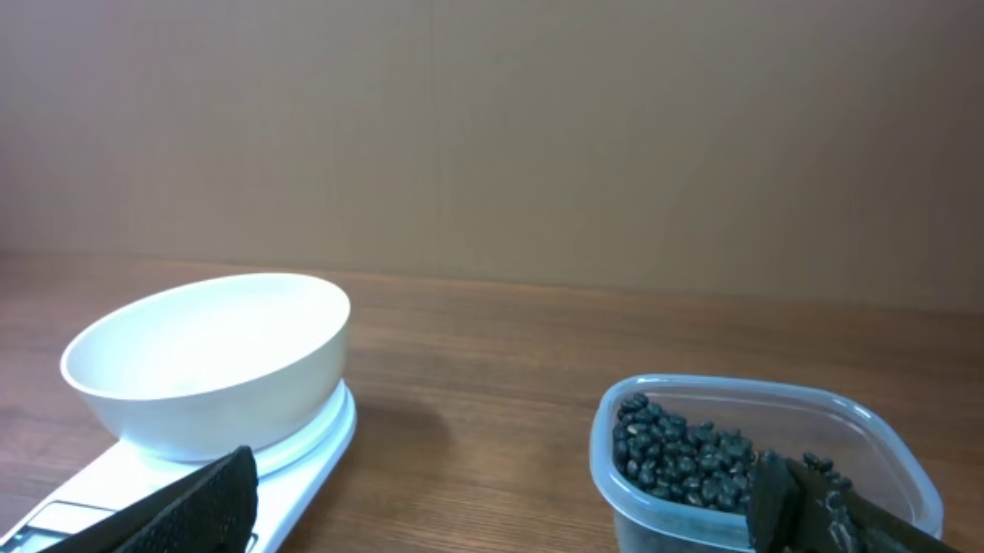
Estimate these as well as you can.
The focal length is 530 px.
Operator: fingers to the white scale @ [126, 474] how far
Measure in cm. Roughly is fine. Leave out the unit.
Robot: 35
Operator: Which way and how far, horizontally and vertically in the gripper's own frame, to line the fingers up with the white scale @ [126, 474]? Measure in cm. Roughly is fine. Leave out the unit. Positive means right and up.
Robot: [-24, -17]
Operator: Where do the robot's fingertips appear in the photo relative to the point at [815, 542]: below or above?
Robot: above
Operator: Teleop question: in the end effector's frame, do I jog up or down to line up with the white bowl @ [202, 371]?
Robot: down
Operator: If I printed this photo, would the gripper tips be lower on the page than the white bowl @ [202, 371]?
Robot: yes
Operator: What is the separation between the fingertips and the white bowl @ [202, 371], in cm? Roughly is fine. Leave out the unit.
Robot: 37
